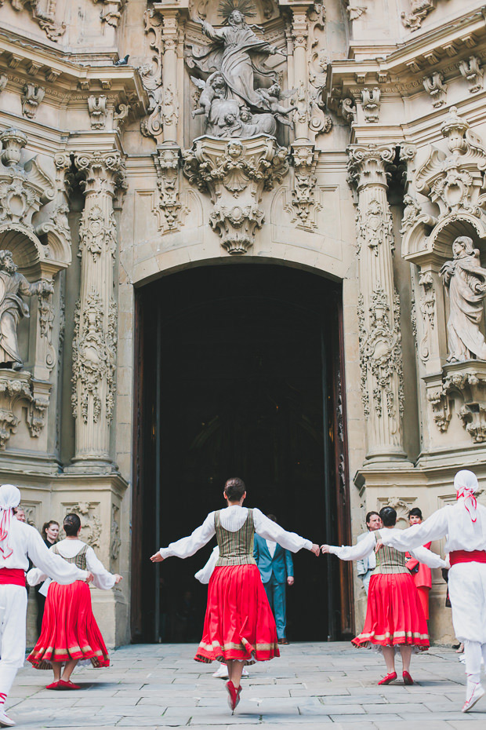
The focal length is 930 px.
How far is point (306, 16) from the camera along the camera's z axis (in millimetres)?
16016

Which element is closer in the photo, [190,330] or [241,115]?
[241,115]

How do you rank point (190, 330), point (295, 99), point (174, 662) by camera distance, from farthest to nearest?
point (190, 330)
point (295, 99)
point (174, 662)

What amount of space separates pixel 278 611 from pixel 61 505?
3.42 meters

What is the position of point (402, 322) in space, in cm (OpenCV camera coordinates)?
(246, -66, 1437)

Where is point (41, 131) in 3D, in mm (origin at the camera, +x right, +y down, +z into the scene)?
(-3175, -3683, 14703)

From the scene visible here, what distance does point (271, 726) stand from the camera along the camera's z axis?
623cm

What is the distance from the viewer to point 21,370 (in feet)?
43.8

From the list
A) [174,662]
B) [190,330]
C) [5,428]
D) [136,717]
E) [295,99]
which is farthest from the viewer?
[190,330]

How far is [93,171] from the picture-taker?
14.7 metres

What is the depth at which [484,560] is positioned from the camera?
24.9 ft

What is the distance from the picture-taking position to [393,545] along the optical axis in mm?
8133

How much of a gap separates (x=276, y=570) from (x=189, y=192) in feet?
20.6

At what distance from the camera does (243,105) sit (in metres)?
15.4

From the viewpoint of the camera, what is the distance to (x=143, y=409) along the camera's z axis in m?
15.1

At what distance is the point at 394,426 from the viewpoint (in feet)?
44.4

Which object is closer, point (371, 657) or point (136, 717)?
point (136, 717)

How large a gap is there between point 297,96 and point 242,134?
4.20ft

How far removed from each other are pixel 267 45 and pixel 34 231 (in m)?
5.29

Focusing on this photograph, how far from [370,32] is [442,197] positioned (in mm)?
3401

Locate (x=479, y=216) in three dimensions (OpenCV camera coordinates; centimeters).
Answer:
(339, -213, 1337)

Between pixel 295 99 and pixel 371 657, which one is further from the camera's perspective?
pixel 295 99

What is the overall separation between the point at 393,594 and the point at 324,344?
7830mm
